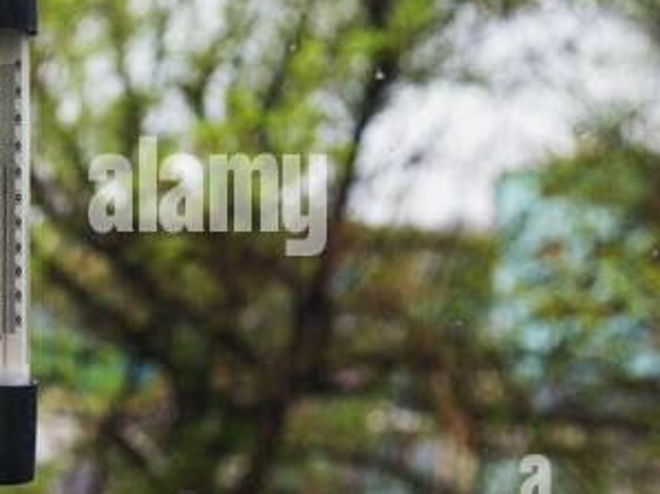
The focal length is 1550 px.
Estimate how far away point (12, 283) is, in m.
0.628
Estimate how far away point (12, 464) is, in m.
0.611
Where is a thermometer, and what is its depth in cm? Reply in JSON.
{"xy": [5, 215], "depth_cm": 62.7}
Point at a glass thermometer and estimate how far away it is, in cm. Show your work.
Location: (9, 208)
Edges: (9, 31), (9, 384)
Size in pixels = 384 - 31 = 353 px
Real size ~ 14.3 cm
Distance = focal length * real size / size in pixels = 1550 * 14.3 / 353 = 62.8 cm
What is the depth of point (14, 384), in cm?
61.8
